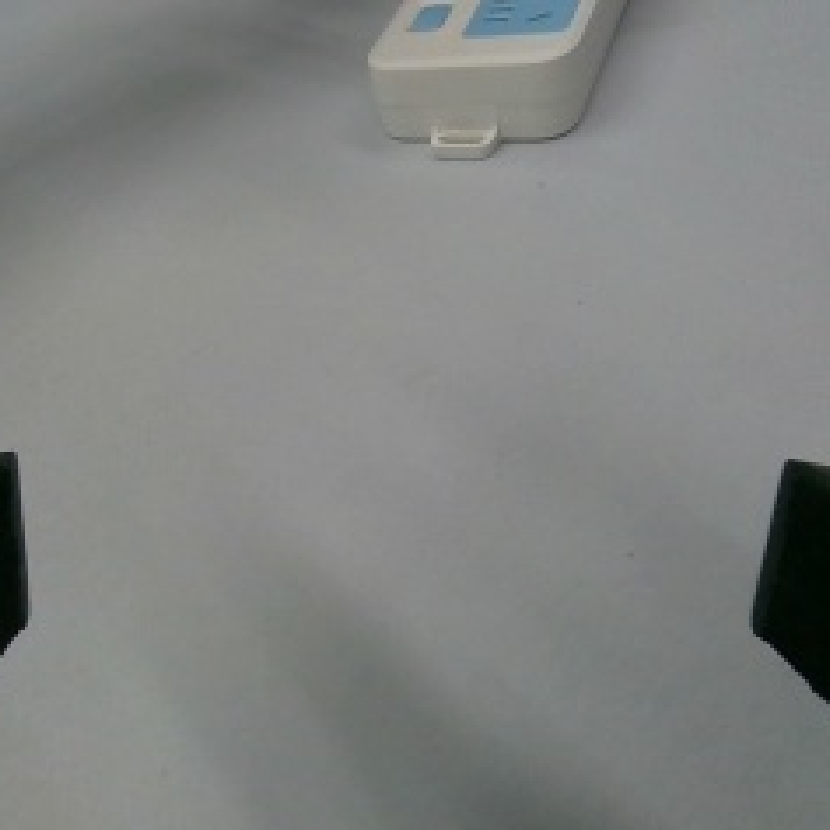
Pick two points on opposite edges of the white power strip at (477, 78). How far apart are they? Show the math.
Real span: about 7.0 cm
Opposite edges: (372, 78), (593, 78)
Apparent span = 593 - 372 = 221 px
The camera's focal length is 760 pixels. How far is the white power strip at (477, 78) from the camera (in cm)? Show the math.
Distance from the camera = focal length * real span / apparent span = 760 * 7.0 / 221 = 24.1 cm
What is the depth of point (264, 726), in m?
0.157
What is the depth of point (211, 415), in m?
0.217
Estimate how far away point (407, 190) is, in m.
0.253
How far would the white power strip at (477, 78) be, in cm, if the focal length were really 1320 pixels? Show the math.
Distance from the camera = focal length * real span / apparent span = 1320 * 7.0 / 221 = 41.8 cm
